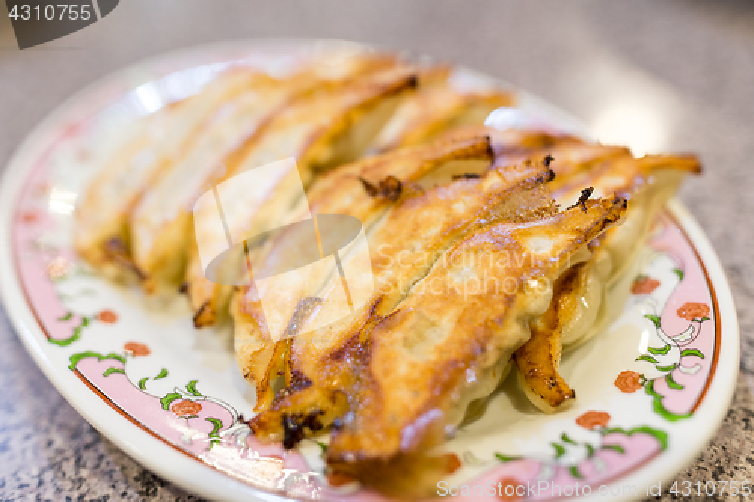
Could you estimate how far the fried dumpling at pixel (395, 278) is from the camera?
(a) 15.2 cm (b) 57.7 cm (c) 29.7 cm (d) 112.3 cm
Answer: a
